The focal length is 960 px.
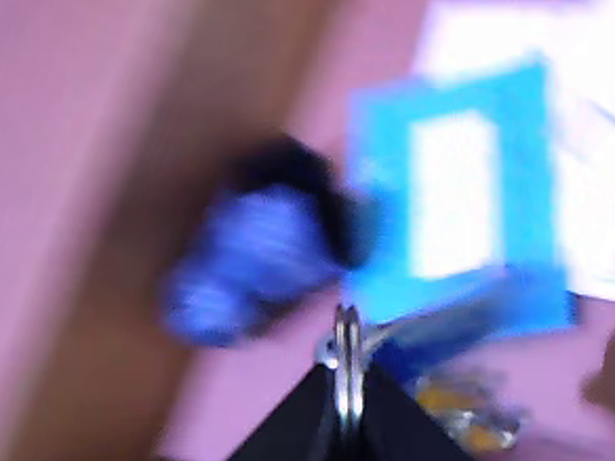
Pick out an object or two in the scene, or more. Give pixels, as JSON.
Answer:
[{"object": "box floor", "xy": [276, 377]}, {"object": "silver key ring", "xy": [346, 377]}]

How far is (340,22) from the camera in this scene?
31.0cm

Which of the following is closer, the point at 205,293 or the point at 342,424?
the point at 342,424

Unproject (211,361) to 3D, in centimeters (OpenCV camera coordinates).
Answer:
(-3.0, 4.1, 30.1)

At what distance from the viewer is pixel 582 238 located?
24.6 cm

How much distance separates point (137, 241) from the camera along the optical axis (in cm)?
27.8

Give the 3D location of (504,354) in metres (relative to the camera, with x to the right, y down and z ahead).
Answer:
(0.051, 0.032, 0.250)

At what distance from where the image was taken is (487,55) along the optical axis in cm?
27.5

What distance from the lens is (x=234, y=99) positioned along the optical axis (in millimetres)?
290

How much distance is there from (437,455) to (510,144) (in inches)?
6.82

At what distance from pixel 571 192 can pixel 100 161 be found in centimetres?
12.8

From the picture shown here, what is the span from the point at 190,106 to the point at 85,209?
4.3 centimetres

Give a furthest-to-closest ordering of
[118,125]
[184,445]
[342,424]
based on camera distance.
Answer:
[184,445] → [118,125] → [342,424]

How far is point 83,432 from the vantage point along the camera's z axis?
279mm

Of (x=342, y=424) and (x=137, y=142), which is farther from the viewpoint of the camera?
(x=137, y=142)

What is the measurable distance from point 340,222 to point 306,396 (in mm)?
156

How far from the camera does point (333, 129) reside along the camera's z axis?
0.982 ft

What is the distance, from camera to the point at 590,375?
23.7cm
